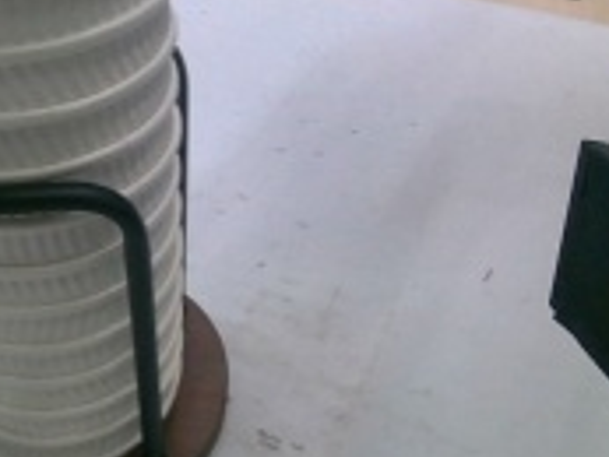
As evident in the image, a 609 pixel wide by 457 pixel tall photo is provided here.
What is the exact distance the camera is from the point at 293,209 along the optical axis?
35.7 centimetres

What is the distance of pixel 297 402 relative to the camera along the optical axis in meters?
0.279

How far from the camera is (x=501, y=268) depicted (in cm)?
34.1

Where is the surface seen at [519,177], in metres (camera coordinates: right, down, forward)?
(0.101, -0.026, 0.390)

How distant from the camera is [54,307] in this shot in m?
0.185

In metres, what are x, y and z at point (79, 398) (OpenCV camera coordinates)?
(-0.063, 0.048, 0.211)

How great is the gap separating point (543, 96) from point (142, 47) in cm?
33.7

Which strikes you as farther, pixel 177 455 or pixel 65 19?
pixel 177 455

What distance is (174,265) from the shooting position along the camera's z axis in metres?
0.220

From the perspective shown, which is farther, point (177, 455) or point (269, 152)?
point (269, 152)

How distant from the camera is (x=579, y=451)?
0.278 m

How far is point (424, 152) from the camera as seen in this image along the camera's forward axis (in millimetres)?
399

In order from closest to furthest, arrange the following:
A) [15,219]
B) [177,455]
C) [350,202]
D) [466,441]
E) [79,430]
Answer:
1. [15,219]
2. [79,430]
3. [177,455]
4. [466,441]
5. [350,202]

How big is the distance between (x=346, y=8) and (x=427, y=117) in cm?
13.4

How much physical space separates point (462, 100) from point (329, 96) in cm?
7.4

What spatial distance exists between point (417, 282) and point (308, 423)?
0.085 m

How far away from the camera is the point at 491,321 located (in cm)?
31.7
